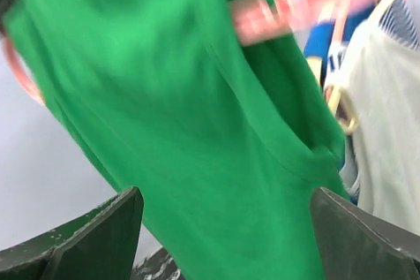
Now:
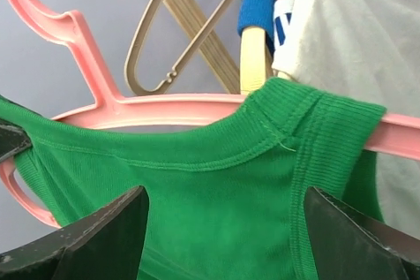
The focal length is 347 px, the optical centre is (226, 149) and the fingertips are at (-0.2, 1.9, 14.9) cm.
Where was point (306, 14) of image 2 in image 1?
[356, 57]
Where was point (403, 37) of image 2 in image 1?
[405, 81]
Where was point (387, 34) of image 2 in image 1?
[397, 78]
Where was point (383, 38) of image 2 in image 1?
[394, 79]
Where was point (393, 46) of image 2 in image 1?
[398, 85]
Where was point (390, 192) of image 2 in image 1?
[382, 186]
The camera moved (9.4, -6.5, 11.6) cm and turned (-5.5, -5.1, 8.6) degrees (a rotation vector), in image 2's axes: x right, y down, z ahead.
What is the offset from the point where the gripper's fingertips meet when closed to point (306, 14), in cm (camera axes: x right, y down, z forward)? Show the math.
Same point in image 1: (356, 57)
Lens distortion: small
Corrected for the turn = (356, 57) rotated by (5.5, 5.1, -8.6) degrees = (378, -6)
Parallax in x = 378 - 306 = 72 px
Pixels from centre = 378 - 226 = 152 px
Depth = (focal length * move right - pixels from centre * move ahead) / parallax = (347 * 9.4 - 152 * 11.6) / 72 = (3261.8 - 1763.2) / 72 = 1498.6 / 72 = 20.8 cm
Right of the camera = (x - centre x) * depth / focal length = (306 - 226) * 20.8 / 347 = 4.8 cm
Down from the camera = (y - centre y) * depth / focal length = (14 - 149) * 20.8 / 347 = -8.1 cm
Offset = (right, down, depth) - fingertips = (4.8, -8.1, 20.8) - (-0.2, 1.9, 14.9) = (5.0, -10.0, 5.9) cm
Between the fingers? no
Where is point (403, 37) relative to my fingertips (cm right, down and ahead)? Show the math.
Same point in image 1: (405, 81)
Lens distortion: small
Corrected for the turn = (405, 81) rotated by (5.5, 5.1, -8.6) degrees = (436, 10)
Parallax in x = 436 - 403 = 33 px
Pixels from centre = 436 - 226 = 210 px
Depth = (focal length * move right - pixels from centre * move ahead) / parallax = (347 * 9.4 - 210 * 11.6) / 33 = (3261.8 - 2436) / 33 = 825.8 / 33 = 25.0 cm
Right of the camera: about 12.9 cm
Down from the camera: about -8.2 cm
Offset = (right, down, depth) - fingertips = (12.9, -8.2, 25.0) - (-0.2, 1.9, 14.9) = (13.1, -10.1, 10.1) cm
Between the fingers? no
